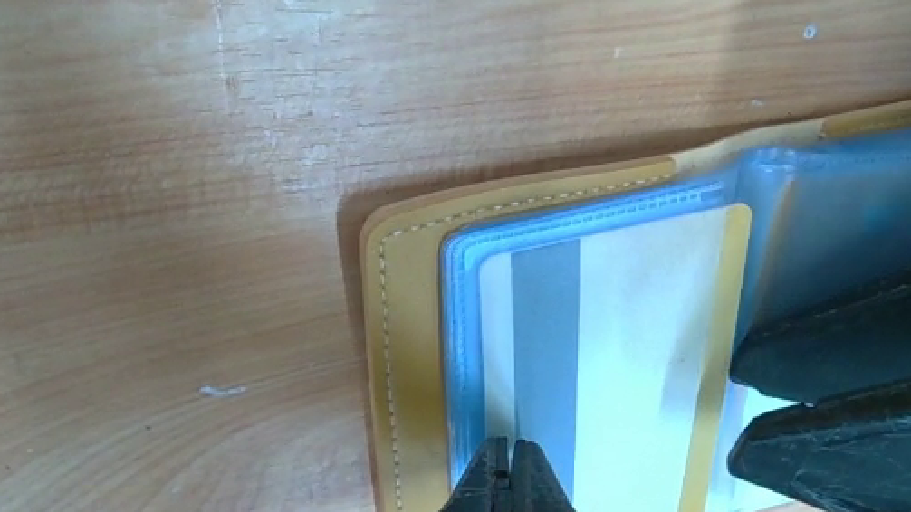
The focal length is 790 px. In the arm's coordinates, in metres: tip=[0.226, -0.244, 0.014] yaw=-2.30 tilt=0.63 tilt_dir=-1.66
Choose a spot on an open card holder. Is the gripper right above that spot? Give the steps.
Open card holder: at (395, 375)
Where the gripper would land: (483, 426)
Error right in the picture ≈ -0.019 m
Error up in the picture ≈ 0.019 m
Picture right, in the arm's axes = (cos(yaw), sin(yaw)) = (cos(-2.30), sin(-2.30)) = (-0.666, -0.746)
Picture up, in the arm's axes = (-sin(yaw), cos(yaw)) = (0.746, -0.666)
Move = error right × picture right + error up × picture up = -0.019 × (-0.666, -0.746) + 0.019 × (0.746, -0.666) = (0.027, 0.002) m
Goal = tip + move = (0.226, -0.244) + (0.027, 0.002) = (0.253, -0.242) m
Distance to move = √(0.027² + 0.002²) = 0.027 m
Lined up (within 0.02 m)? 0.027 ≥ 0.02, so no
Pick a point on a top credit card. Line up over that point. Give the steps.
Top credit card: at (620, 355)
Where the gripper would land: (483, 426)
Error right in the picture ≈ 0.026 m
Error up in the picture ≈ 0.015 m
Picture right, in the arm's axes = (cos(yaw), sin(yaw)) = (cos(-2.30), sin(-2.30)) = (-0.666, -0.746)
Picture up, in the arm's axes = (-sin(yaw), cos(yaw)) = (0.746, -0.666)
Move = error right × picture right + error up × picture up = 0.026 × (-0.666, -0.746) + 0.015 × (0.746, -0.666) = (-0.006, -0.029) m
Goal = tip + move = (0.226, -0.244) + (-0.006, -0.029) = (0.220, -0.273) m
Distance to move = √((-0.006)² + (-0.029)²) = 0.030 m
Lined up before the move (within 0.02 m)? 0.030 ≥ 0.02, so no
